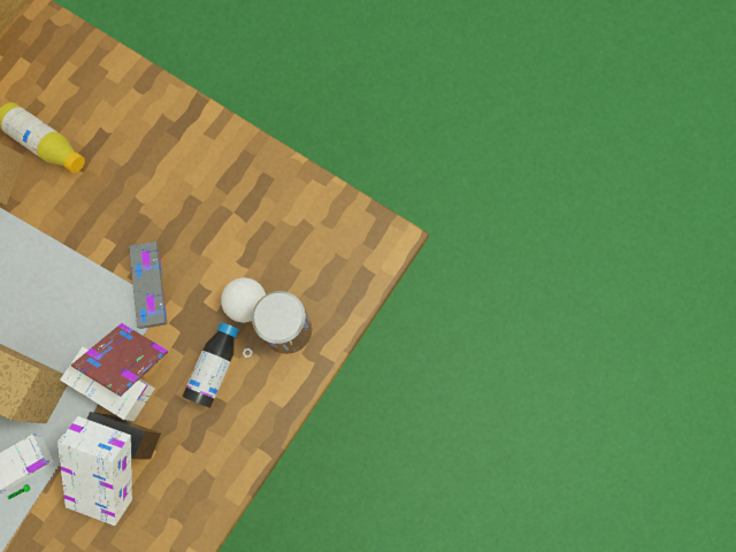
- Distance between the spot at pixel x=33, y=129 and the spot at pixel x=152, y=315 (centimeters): 35.7
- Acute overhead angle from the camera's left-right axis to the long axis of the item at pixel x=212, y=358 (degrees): 69
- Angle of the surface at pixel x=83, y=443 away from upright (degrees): 52
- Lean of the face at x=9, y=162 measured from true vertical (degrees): 27
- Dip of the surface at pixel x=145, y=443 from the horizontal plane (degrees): 89
